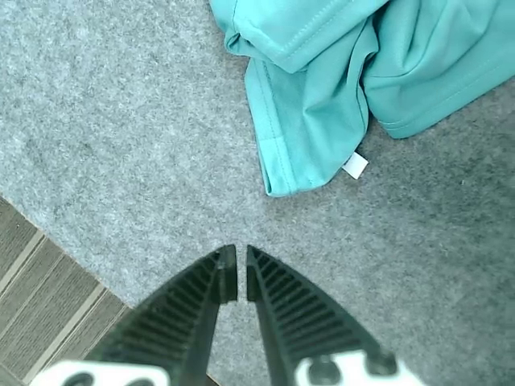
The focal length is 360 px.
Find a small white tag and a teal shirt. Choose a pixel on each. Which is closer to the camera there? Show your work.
Small white tag: at (356, 164), depth ≈ 23.4 cm
Teal shirt: at (406, 60), depth ≈ 19.9 cm
Depths: 19.9 < 23.4
Closer to the camera: teal shirt
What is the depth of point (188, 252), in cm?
27.2
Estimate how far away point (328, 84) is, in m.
0.219
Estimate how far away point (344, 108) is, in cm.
22.8
